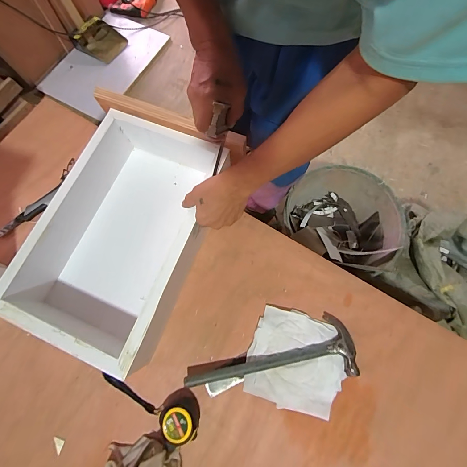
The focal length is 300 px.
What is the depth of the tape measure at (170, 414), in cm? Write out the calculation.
Endpoints: (104, 373), (173, 447)
Physical size: about 17.7 cm
Size in the image = sqrt((173 - 104)^2 + (447 - 373)^2) = 101 px
Depth = focal length * physical size / size in the image = 300 * 17.7 / 101 = 52.6 cm
